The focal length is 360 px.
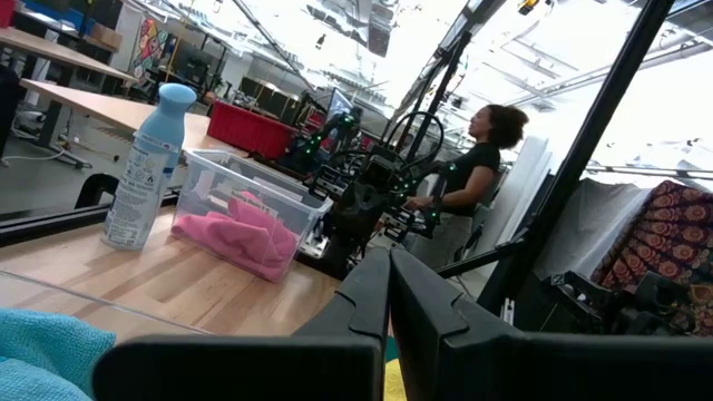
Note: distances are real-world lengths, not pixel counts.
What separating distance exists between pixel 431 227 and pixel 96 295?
1.705 m

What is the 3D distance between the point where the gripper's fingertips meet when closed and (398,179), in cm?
55.7

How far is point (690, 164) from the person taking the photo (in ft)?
10.015

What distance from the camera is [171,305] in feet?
1.460

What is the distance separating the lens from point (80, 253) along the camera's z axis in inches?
18.19

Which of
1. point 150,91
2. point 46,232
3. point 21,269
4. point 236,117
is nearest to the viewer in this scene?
point 21,269

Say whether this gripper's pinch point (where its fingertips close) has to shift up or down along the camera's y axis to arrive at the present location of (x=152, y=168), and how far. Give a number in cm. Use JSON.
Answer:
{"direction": "up", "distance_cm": 6.7}

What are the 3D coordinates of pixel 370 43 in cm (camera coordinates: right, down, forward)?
(16.7, -231.4, 522.3)

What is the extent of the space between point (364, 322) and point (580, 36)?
4.430 m

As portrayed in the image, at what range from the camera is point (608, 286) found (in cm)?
251.6

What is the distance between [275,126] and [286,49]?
3.710 metres

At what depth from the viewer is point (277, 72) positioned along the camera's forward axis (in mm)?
5361

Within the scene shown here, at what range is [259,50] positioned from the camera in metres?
5.289

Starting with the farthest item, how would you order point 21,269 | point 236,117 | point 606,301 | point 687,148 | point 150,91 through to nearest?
point 150,91 > point 687,148 > point 236,117 > point 606,301 > point 21,269

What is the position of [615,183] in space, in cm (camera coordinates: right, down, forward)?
(218.8, -17.1, 304.6)

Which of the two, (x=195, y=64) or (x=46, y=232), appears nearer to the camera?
(x=46, y=232)

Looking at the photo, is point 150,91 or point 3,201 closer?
point 3,201

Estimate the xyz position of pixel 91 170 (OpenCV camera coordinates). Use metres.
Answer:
(-2.380, -0.288, 3.182)

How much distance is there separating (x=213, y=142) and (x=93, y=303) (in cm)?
169.8

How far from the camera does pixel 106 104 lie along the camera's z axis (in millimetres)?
1612

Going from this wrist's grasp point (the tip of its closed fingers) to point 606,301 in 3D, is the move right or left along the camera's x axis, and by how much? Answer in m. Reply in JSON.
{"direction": "right", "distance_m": 0.465}

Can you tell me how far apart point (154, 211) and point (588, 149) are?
79.7 cm

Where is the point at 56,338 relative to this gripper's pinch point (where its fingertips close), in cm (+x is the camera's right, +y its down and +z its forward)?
(-19.0, 6.1, 10.2)

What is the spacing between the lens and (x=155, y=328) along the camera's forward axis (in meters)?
0.396

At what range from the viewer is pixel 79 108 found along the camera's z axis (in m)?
1.385

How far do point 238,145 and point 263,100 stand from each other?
335.7 centimetres

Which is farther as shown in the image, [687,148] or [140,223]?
[687,148]
